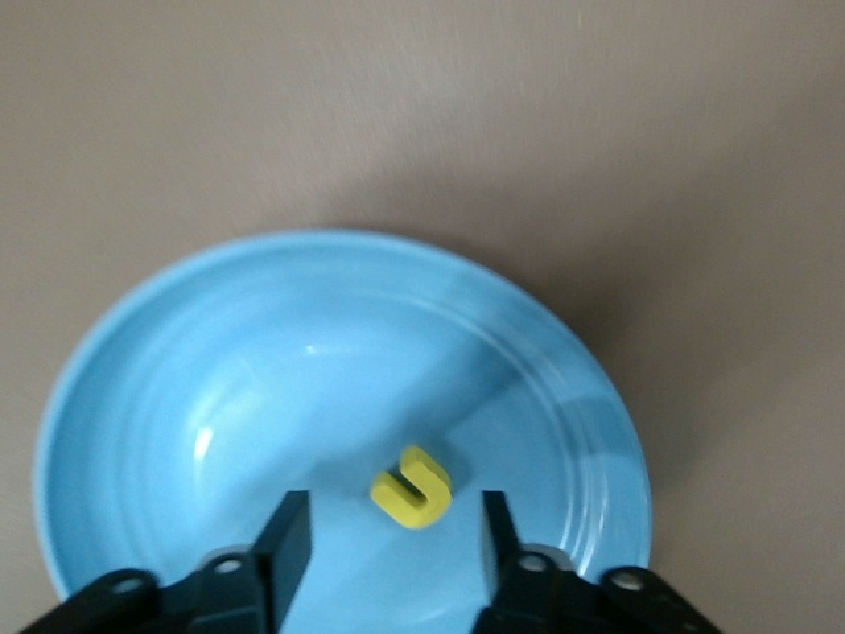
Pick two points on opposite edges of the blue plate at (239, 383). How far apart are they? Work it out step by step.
Physical size ≈ 18.2 cm
Opposite edges: (40, 433), (635, 433)
Apparent size = 635 − 40 = 595 px
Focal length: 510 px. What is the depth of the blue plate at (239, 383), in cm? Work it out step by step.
Depth = focal length × physical size / apparent size = 510 × 18.2 / 595 = 15.6 cm
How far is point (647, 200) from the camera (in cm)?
15.9
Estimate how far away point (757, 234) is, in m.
0.16
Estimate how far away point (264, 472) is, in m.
0.18
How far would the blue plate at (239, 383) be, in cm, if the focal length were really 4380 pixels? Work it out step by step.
Depth = focal length × physical size / apparent size = 4380 × 18.2 / 595 = 134.0 cm
